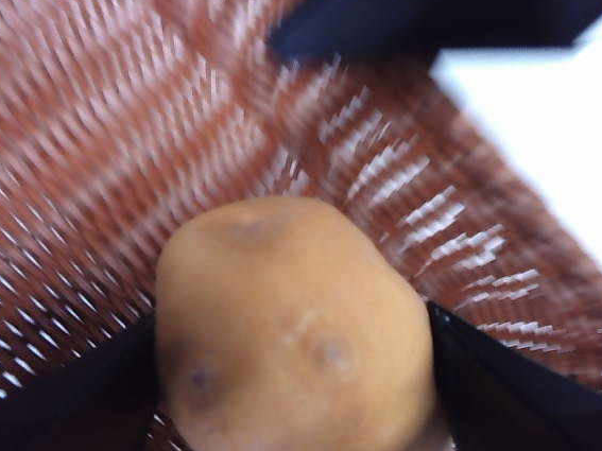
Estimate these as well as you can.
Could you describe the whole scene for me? A smooth, tan potato with a few dark spots sits at the bottom of the view, with dark gripper parts on either side of it. Behind it is a blurry reddish-brown mesh with light showing through its holes. Another dark shape crosses the top, and a bright white area fills the upper right.
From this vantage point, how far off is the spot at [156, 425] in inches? 7.0 inches
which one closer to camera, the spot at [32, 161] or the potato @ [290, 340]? The potato @ [290, 340]
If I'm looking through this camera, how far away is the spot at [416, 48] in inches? 5.8 inches
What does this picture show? It shows a close-up of a potato between dark gripper fingers, in front of a reddish-brown mesh.
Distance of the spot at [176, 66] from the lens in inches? 8.1 inches
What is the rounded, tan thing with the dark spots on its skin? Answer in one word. Potato
